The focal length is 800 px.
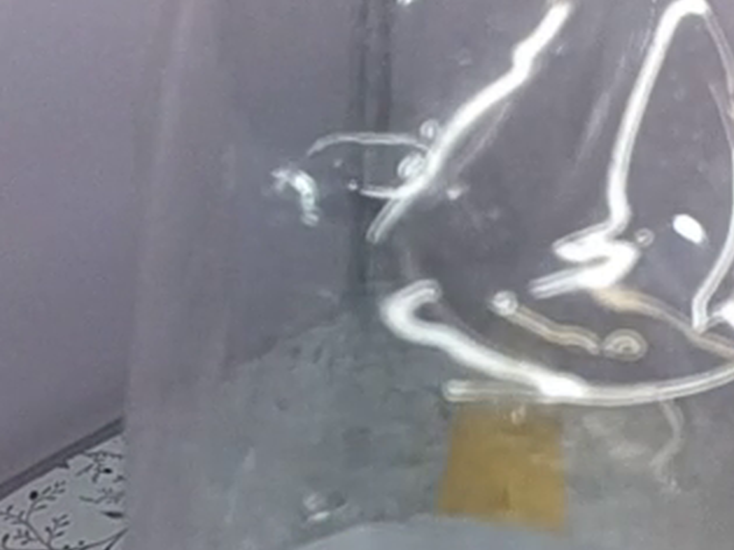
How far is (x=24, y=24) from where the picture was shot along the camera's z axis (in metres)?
0.519

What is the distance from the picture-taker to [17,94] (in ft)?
1.738

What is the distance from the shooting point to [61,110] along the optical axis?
56.4cm

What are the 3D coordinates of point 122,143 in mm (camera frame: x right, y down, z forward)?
(-197, -107, 618)

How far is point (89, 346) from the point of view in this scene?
0.634 metres

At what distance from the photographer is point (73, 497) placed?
0.552 metres

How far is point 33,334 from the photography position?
587 millimetres

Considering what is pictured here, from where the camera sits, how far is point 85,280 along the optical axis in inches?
24.32

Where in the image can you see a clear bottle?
(455, 388)

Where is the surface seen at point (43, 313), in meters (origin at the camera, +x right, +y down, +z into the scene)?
(-0.254, 0.026, 0.590)

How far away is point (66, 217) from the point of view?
1.937 ft
